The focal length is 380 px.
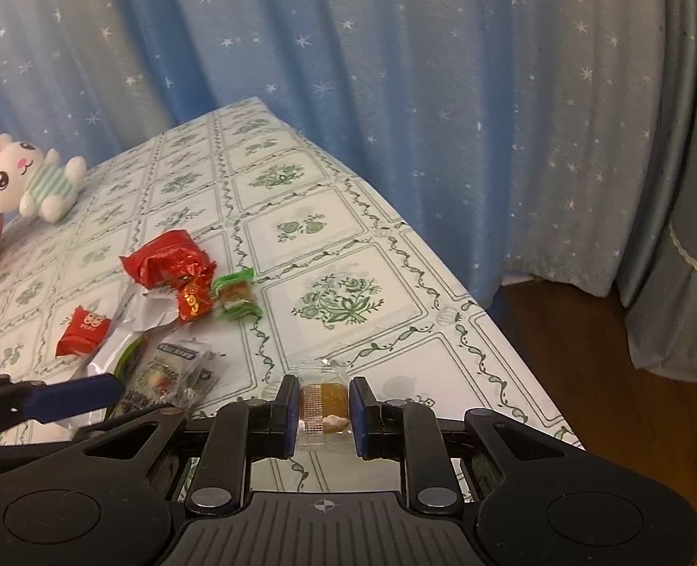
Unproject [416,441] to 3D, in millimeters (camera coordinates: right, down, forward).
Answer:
(15, 33, 76)

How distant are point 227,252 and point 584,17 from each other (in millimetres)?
890

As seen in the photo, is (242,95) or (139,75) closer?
(139,75)

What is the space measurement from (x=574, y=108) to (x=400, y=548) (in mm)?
1001

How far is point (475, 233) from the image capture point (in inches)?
34.60

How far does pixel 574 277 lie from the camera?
109.2 centimetres

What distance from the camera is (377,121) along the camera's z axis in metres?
0.734

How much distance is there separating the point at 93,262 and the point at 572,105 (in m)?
0.990

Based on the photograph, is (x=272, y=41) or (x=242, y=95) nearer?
(x=272, y=41)

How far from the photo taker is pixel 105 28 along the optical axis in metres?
0.446

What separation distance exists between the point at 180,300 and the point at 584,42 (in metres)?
0.937

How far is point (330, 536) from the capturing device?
48 mm

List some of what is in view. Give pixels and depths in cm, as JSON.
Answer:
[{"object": "white plush rabbit", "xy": [28, 178], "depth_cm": 39.5}, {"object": "green-wrapped candy", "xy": [236, 293], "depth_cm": 23.7}, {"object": "tabletop", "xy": [345, 241], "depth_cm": 27.2}]

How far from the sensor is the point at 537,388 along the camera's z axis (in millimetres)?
166

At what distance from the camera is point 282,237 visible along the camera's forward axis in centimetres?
29.2

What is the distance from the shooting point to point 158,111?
0.585 m

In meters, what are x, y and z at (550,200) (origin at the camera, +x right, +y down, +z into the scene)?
(0.565, -0.230, 0.957)

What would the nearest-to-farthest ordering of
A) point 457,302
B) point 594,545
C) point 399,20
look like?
1. point 594,545
2. point 457,302
3. point 399,20
